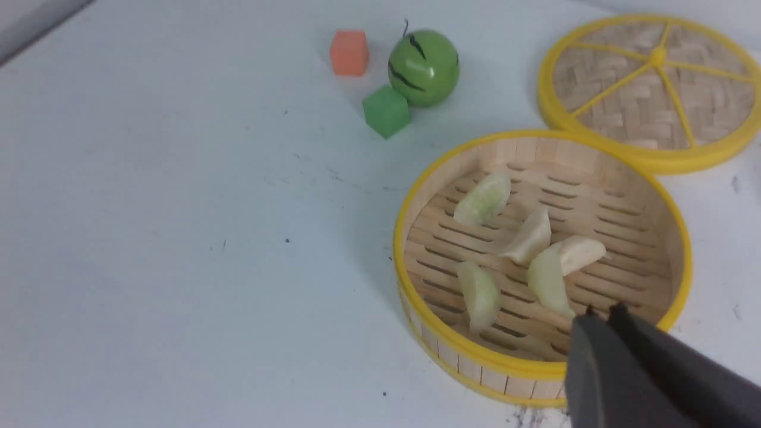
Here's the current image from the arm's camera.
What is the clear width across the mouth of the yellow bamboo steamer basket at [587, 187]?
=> 21.0 cm.
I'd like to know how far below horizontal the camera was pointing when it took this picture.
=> 53°.
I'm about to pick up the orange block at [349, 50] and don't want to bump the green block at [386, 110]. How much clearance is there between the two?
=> 7.0 cm.
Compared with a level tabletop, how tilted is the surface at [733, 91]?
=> 14°.
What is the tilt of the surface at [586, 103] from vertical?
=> 79°.
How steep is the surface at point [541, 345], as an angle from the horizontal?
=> 6°.
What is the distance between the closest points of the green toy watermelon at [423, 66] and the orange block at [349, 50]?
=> 6.9 cm.
